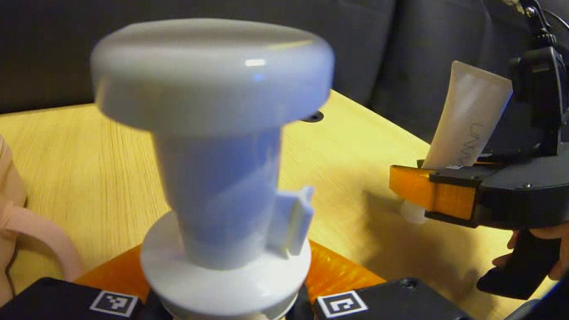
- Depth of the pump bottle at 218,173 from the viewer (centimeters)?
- 5.6 cm
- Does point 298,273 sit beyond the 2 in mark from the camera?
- Yep
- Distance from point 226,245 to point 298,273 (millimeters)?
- 32 mm
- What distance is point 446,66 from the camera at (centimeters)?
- 56.4 cm
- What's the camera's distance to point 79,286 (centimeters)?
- 6.7 cm
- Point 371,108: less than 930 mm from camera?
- Yep
